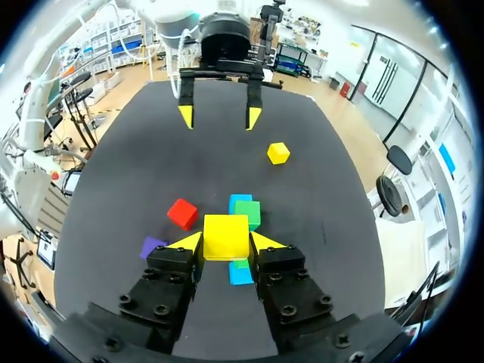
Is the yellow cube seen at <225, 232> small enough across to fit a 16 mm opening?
no

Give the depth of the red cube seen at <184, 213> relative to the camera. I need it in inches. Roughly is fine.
~8 in

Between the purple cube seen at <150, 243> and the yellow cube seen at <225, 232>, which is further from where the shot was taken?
the purple cube

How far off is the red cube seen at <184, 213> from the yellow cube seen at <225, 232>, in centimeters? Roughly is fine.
~12 cm

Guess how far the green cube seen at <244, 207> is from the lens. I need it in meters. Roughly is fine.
~0.19 m

